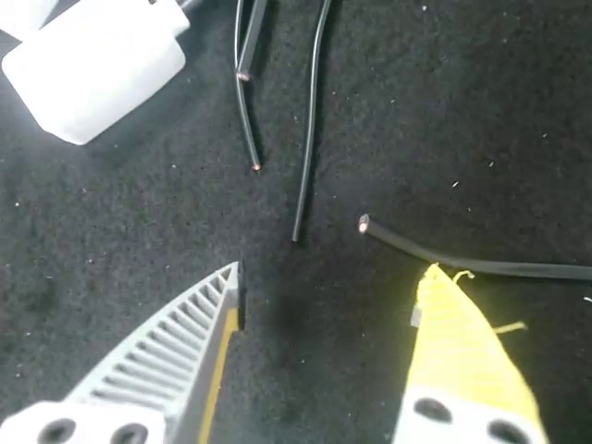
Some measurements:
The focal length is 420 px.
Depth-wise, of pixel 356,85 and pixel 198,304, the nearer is pixel 198,304.
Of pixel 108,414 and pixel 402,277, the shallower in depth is pixel 108,414.
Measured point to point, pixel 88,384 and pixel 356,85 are 4.7 in apart.
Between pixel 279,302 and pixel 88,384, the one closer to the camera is pixel 88,384.
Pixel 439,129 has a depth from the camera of 5.6 in.
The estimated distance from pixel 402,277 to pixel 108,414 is 3.9 in.
